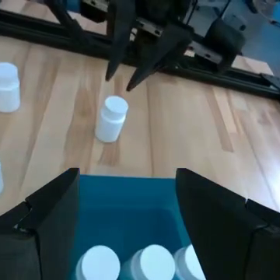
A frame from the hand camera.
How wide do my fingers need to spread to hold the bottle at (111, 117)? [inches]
1.5 in

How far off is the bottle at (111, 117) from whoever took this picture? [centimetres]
37.5 cm

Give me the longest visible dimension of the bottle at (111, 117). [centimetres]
7.6 cm

